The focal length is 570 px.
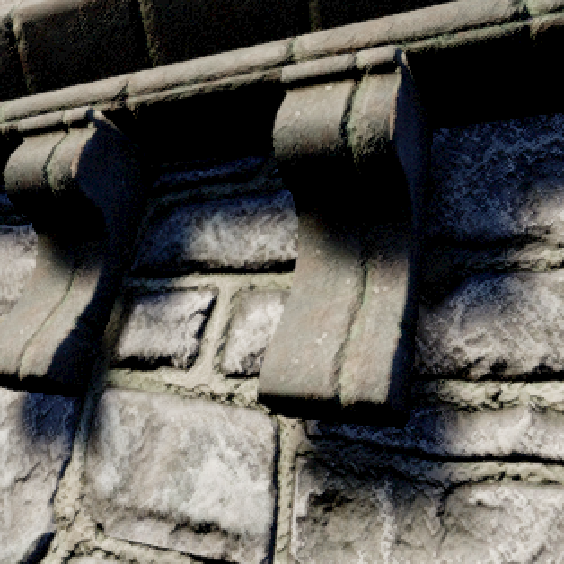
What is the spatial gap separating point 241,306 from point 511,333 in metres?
0.74

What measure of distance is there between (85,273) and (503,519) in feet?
4.53

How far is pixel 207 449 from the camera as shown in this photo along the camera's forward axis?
60.1 inches

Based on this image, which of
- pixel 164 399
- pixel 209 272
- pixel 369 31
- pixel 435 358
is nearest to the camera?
pixel 435 358

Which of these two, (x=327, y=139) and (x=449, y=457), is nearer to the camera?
(x=449, y=457)

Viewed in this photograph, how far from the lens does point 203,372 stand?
163 centimetres

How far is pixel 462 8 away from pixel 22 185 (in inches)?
55.9

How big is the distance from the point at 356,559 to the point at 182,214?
116 centimetres

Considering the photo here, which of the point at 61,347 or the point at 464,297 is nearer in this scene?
the point at 464,297

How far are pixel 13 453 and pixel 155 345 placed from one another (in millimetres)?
550

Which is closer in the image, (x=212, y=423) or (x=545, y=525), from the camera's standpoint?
(x=545, y=525)

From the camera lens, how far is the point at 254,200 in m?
1.81

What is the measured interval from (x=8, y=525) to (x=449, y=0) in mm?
1891

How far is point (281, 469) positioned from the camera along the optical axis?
1415 millimetres

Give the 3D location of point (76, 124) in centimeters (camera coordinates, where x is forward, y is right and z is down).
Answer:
(181, -64, -50)

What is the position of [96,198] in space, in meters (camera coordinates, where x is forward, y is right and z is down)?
(1.83, -0.58, -0.27)

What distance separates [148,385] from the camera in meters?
1.70

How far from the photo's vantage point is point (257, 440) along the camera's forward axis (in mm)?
1473

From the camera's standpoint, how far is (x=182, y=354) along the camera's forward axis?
1.69 meters

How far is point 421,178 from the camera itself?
1.47 meters

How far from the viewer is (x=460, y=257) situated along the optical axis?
4.64 ft

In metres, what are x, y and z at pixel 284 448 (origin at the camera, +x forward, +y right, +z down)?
(1.43, 0.01, 0.40)

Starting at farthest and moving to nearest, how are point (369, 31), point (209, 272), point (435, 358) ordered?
point (209, 272)
point (369, 31)
point (435, 358)
